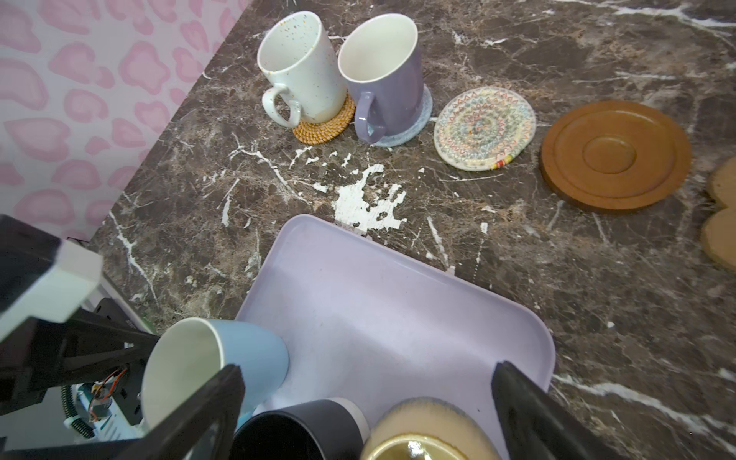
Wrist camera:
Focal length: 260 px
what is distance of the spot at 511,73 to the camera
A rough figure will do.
Estimated at 31 centimetres.
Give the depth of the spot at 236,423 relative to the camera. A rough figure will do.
It's roughly 9 centimetres from the lens.
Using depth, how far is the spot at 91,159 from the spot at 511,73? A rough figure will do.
74 centimetres
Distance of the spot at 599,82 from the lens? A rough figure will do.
28 centimetres.
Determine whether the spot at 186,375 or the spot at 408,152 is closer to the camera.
The spot at 186,375.
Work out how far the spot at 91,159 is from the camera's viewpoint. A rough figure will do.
51 centimetres or so.
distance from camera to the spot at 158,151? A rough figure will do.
It's roughly 51 centimetres from the lens.
